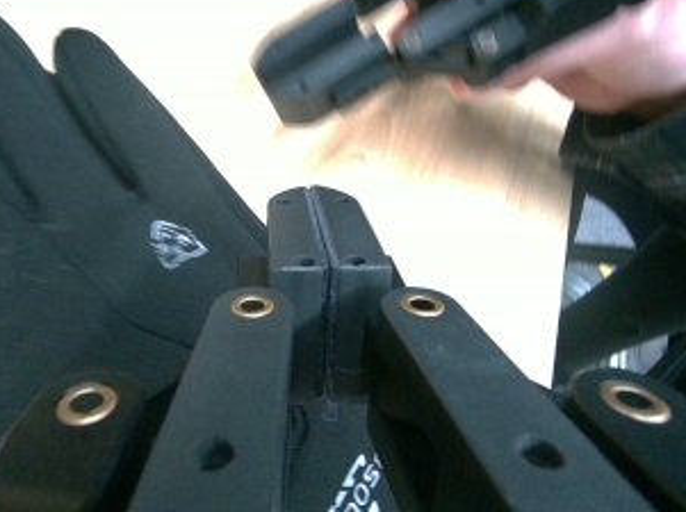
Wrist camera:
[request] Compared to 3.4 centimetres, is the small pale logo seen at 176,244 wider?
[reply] nope
